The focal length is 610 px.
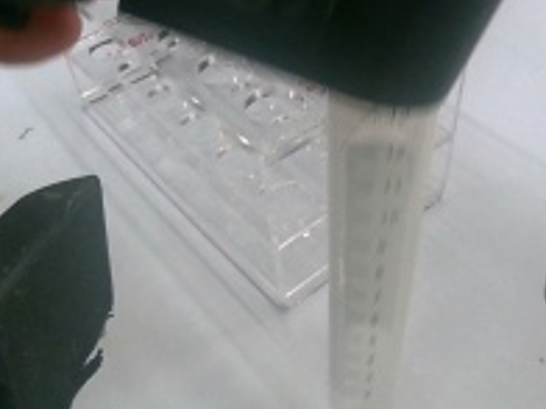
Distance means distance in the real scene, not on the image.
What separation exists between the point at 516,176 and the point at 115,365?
16.6cm

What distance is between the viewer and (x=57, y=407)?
0.266 feet

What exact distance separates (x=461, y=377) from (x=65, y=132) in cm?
19.7

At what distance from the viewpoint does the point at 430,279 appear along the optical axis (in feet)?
0.685

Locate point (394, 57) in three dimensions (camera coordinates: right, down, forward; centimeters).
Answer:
(1.3, -1.5, 6.3)

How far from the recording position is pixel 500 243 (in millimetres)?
217

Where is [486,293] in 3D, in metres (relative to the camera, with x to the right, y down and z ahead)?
(0.072, 0.030, 0.203)

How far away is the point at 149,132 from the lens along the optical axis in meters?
0.271

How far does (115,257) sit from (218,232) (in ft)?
0.129

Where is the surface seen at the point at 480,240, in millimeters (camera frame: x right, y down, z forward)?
(76, 13, 218)

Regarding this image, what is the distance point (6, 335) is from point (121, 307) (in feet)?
0.476

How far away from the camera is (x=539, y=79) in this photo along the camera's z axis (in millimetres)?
278

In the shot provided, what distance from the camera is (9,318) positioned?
70 millimetres

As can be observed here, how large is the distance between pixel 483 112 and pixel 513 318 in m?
0.106

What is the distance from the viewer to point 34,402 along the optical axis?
0.247 feet

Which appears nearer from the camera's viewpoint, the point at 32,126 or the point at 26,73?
the point at 32,126

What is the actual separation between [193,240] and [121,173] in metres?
0.051

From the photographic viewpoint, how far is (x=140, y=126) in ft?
0.901

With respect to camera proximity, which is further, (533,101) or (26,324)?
(533,101)

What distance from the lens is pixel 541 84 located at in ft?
0.903

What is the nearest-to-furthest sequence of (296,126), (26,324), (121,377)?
(26,324) → (296,126) → (121,377)

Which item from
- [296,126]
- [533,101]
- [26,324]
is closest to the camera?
[26,324]

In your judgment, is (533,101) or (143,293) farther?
(533,101)
